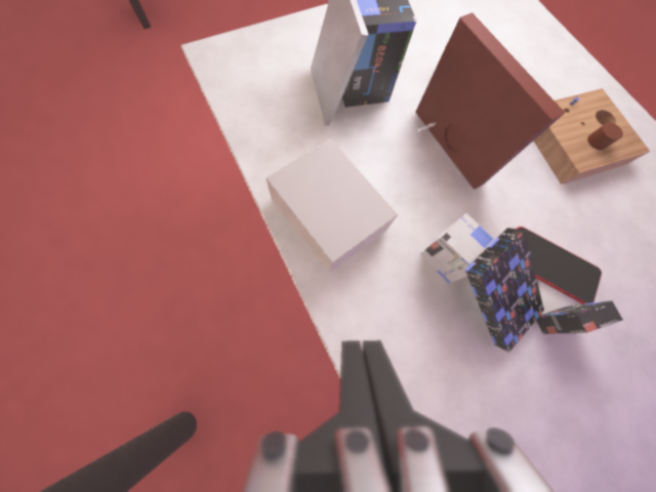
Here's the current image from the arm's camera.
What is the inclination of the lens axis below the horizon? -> 72 degrees
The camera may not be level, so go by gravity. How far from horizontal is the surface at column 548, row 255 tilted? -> 0 degrees
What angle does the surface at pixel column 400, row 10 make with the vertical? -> 90 degrees
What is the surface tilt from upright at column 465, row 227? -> 90 degrees
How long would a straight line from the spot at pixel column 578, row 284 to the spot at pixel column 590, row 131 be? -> 28.3 centimetres
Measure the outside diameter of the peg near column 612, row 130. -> 3.5 centimetres
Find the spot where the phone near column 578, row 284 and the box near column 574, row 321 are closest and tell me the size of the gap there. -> 1.7 centimetres
